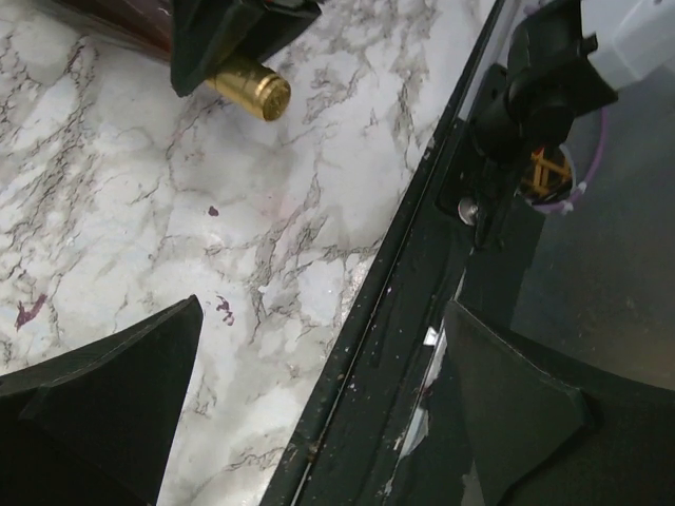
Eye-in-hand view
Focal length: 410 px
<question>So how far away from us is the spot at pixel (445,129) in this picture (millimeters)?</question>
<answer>around 427 mm</answer>
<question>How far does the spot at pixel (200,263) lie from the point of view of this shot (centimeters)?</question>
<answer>around 32.9 cm</answer>
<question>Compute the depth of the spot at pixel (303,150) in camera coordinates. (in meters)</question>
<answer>around 0.378 m</answer>
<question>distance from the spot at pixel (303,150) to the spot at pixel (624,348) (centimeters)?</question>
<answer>around 37.2 cm</answer>
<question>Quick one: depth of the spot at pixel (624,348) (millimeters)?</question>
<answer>around 409 mm</answer>
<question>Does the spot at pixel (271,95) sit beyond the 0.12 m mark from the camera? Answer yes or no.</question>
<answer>yes</answer>
